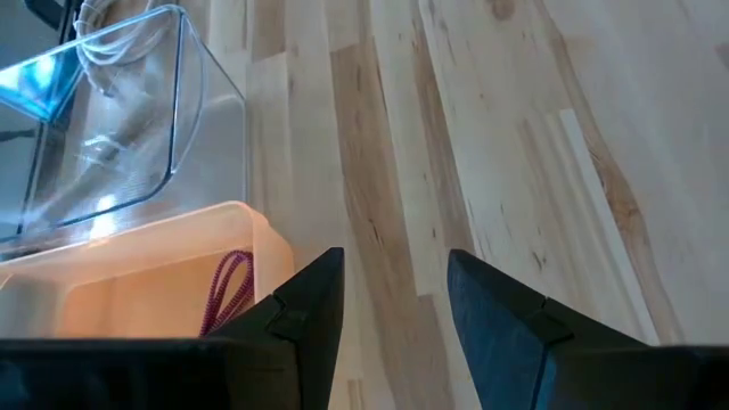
Prompt: At what distance from the camera does the orange tray @ (138, 273) appear? (in centimeters) Answer in JSON.
Response: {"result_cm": 32.4}

Prompt: which is deeper pixel (436, 369) or pixel (88, 238)
Answer in JSON.
Response: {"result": "pixel (88, 238)"}

Prompt: Need the farther of pixel (182, 245) and pixel (35, 149) from the camera. Answer in JSON.
Response: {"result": "pixel (35, 149)"}

Prompt: How much depth separates pixel (414, 277) from pixel (59, 207)? (in centimeters) Answer in JSON.
Response: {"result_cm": 12.0}

Prompt: What's the camera depth reading for pixel (320, 26)? (in centimeters) Answer in JSON.
Response: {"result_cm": 36.4}

Prompt: How far apart, point to point, are the orange tray @ (138, 273) and pixel (436, 369)? (in centimeters) Answer in JSON.
Response: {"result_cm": 26.7}

